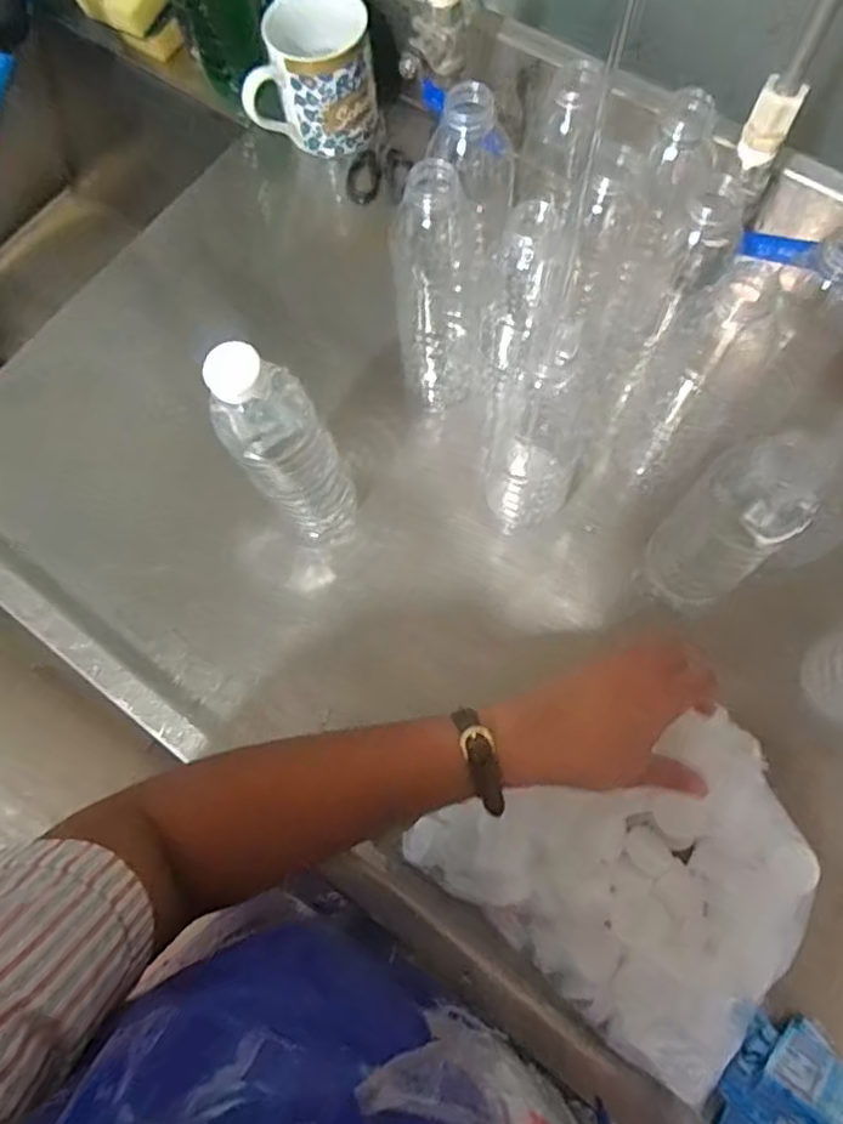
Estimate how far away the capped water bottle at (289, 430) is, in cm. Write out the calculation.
Edge pixels: (219, 344), (336, 540)
Actual size ≈ 15.3 cm
Size in pixels = √((336 - 219)² + (540 - 344)²) = 228 px
Focal length ≈ 710 px
Depth = focal length · actual size / size in pixels = 710 · 15.3 / 228 = 47.6 cm
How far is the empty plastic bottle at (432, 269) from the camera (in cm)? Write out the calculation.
Edge pixels: (432, 157), (432, 412)
Actual size ≈ 18.2 cm
Size in pixels = 412 - 157 = 255 px
Depth = focal length · actual size / size in pixels = 710 · 18.2 / 255 = 50.7 cm
